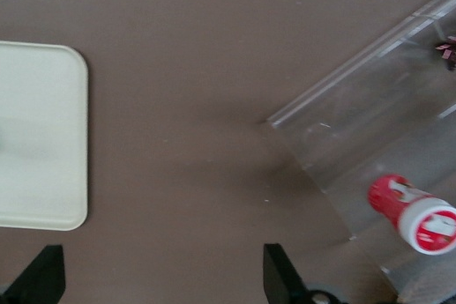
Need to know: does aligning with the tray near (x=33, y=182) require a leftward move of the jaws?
Yes.
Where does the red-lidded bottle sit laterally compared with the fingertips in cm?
23.0 cm right.
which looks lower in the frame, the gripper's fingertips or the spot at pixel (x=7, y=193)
The gripper's fingertips.
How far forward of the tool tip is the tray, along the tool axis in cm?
32.8 cm.
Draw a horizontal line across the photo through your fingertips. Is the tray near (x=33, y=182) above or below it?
Above.
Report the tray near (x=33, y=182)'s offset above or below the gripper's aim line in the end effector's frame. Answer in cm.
6.6 cm down.
